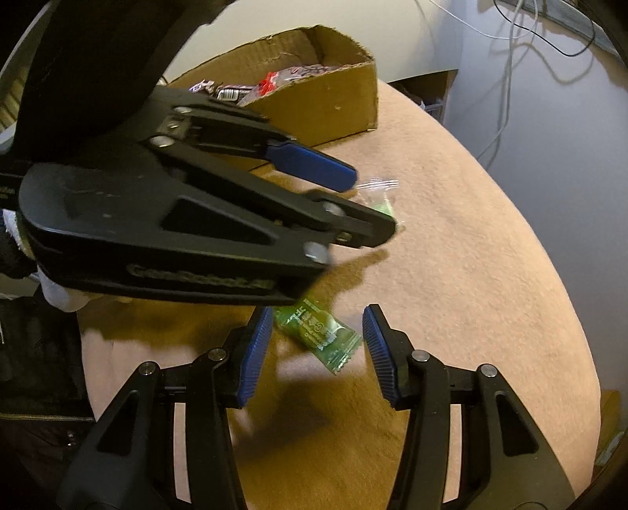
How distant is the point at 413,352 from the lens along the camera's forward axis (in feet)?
0.248

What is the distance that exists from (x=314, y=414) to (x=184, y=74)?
1.158ft

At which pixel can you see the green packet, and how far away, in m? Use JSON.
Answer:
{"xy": [318, 332], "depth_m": 0.124}

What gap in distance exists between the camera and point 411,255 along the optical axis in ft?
0.425

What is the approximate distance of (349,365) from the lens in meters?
0.115

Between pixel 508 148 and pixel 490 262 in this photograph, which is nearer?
pixel 490 262

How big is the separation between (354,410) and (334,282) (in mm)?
72

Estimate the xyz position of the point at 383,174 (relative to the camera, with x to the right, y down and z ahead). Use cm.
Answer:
(4.7, -5.1, 15.4)

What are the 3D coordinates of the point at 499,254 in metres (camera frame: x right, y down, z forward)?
(0.113, 0.003, 0.116)

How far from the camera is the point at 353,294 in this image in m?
0.129

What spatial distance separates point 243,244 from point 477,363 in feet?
0.420

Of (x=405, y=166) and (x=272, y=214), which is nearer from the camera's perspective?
(x=272, y=214)

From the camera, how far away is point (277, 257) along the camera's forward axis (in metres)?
0.063

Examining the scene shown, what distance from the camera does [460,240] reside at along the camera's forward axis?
125 millimetres

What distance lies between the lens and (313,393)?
0.113 m

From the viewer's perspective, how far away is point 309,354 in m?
0.121

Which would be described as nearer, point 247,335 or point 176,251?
point 176,251

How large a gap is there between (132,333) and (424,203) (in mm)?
243
